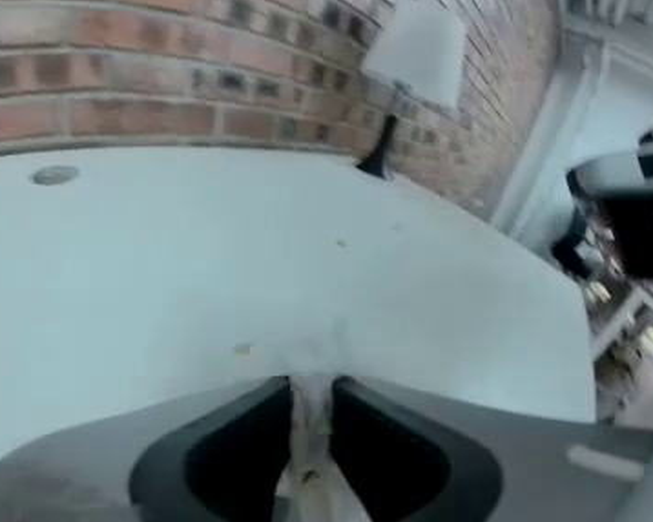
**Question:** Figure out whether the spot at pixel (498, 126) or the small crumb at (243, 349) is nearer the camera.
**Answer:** the small crumb at (243, 349)

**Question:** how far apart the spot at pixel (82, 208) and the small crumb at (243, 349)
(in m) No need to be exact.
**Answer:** about 0.20 m

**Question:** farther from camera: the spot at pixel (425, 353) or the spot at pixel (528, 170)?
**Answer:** the spot at pixel (528, 170)

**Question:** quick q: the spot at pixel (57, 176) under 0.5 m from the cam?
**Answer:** yep

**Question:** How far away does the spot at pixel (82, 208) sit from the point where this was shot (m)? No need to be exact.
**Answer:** about 0.20 m

